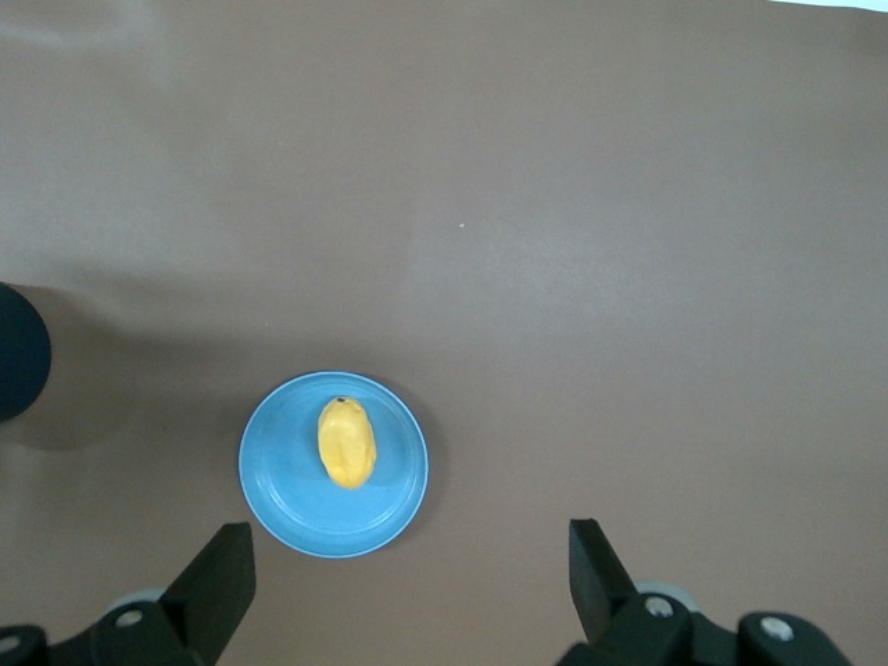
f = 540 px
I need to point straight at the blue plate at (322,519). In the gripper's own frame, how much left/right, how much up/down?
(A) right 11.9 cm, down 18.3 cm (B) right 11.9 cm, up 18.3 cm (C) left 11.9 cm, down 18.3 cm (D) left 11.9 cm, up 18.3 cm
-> C
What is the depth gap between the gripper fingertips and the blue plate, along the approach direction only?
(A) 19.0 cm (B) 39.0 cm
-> B
